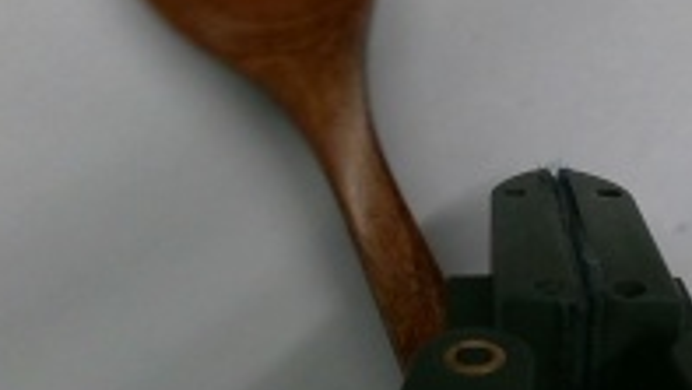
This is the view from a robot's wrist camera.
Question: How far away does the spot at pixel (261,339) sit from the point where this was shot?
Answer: 11.7 centimeters

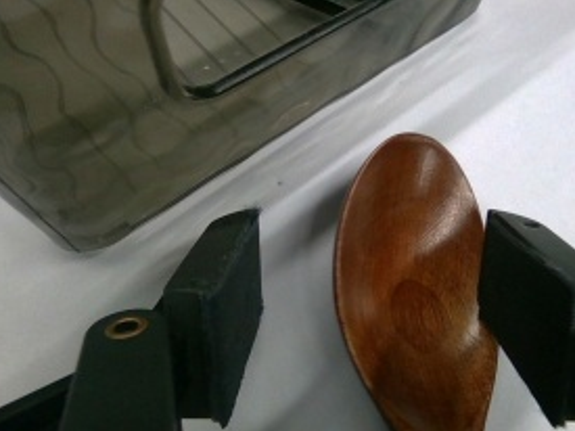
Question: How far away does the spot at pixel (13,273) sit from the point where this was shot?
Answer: 11.7 centimeters

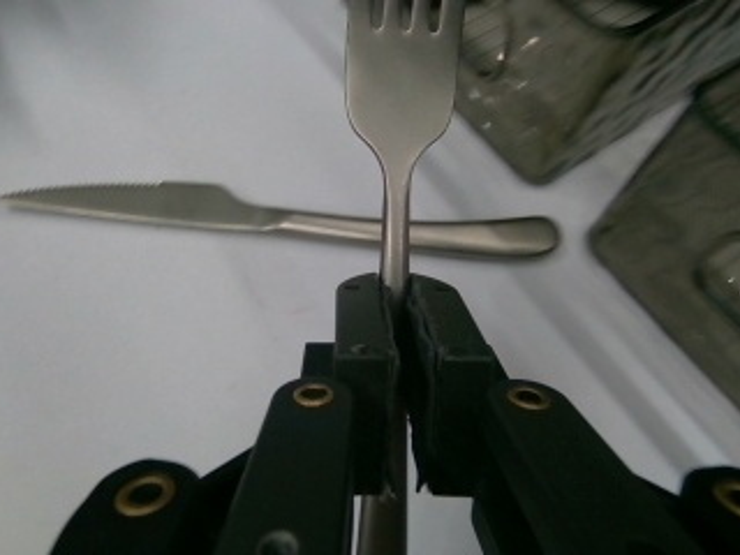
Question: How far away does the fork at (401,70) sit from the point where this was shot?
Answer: 10.7 centimeters

